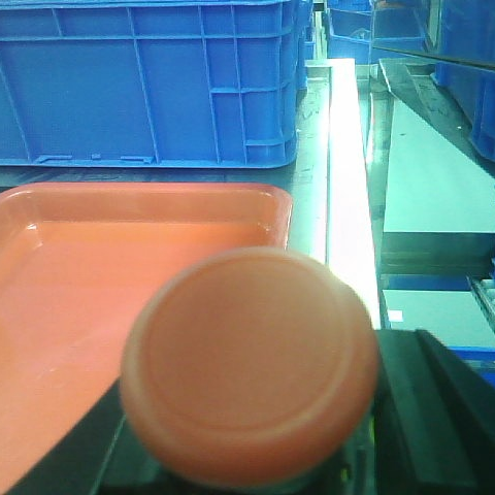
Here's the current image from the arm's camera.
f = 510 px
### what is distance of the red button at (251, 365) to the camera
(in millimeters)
The red button at (251, 365) sits about 74 millimeters away.

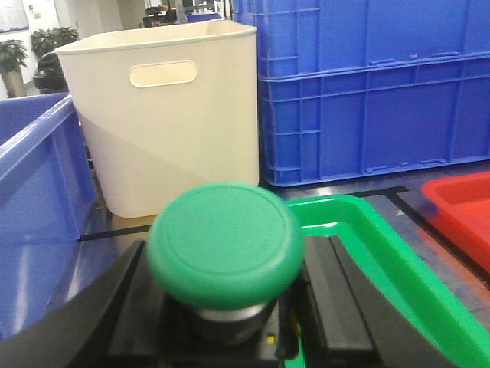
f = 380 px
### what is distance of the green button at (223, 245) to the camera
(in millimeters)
The green button at (223, 245) sits about 83 millimeters away.

